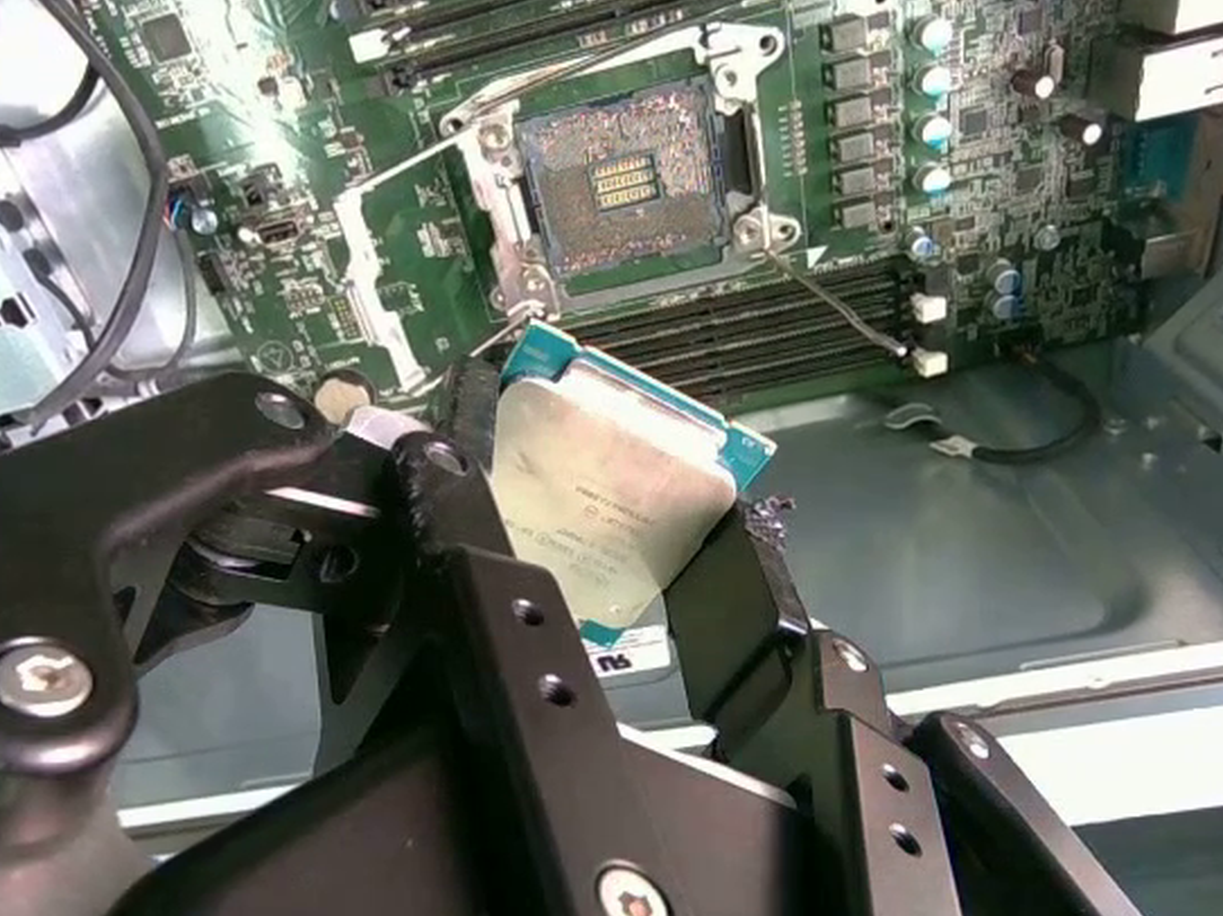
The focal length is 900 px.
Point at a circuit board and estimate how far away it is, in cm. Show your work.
Pixel: (371, 143)
Endpoints: (181, 198), (1127, 198)
Span in pixels = 1127 - 181 = 946 px
Physical span ~ 29.9 cm
Distance = focal length * physical span / span in pixels = 900 * 29.9 / 946 = 28.4 cm
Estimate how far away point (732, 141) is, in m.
0.269
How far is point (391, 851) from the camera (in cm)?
6.5
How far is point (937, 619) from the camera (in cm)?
23.2
